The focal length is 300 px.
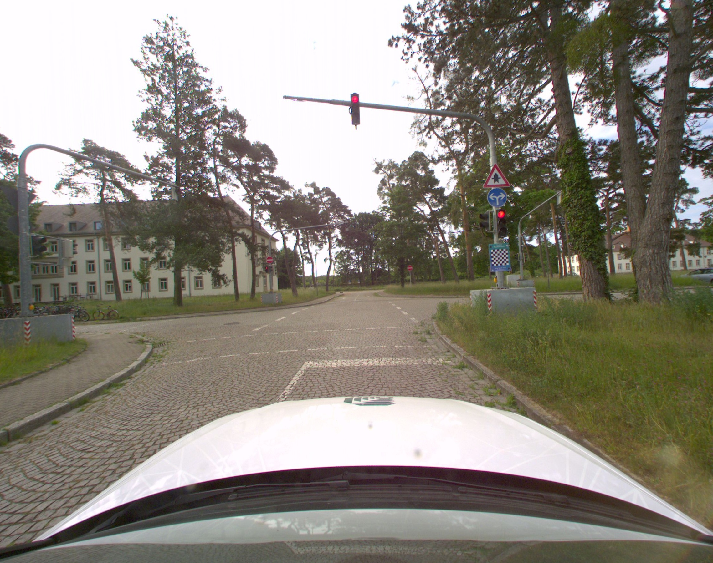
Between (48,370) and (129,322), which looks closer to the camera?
(48,370)

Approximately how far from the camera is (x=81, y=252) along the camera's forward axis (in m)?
51.0

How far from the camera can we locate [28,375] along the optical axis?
614cm

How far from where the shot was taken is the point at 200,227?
80.0 feet

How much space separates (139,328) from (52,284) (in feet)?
175

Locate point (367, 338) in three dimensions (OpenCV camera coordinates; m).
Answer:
(0.32, 1.55, 8.43)

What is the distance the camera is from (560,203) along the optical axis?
9994 millimetres

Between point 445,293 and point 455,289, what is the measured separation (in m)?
1.04

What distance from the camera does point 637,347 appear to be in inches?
173

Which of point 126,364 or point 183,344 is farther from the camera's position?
point 183,344

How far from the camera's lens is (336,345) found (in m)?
7.63

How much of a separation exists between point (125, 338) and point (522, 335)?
12972 mm

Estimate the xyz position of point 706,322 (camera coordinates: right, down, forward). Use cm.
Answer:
(625, 73, 523)

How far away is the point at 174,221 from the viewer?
23.0 metres

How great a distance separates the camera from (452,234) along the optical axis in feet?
100

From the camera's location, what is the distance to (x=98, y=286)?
5101 centimetres

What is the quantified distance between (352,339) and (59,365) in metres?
6.79

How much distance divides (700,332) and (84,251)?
68401mm

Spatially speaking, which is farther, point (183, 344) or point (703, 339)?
point (183, 344)

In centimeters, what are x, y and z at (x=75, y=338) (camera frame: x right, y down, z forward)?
(-888, 179, 989)

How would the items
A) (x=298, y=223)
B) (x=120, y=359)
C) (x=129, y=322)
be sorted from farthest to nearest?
(x=298, y=223) → (x=129, y=322) → (x=120, y=359)

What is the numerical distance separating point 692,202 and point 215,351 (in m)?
95.3

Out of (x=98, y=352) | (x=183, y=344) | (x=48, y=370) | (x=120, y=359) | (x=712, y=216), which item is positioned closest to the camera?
(x=48, y=370)
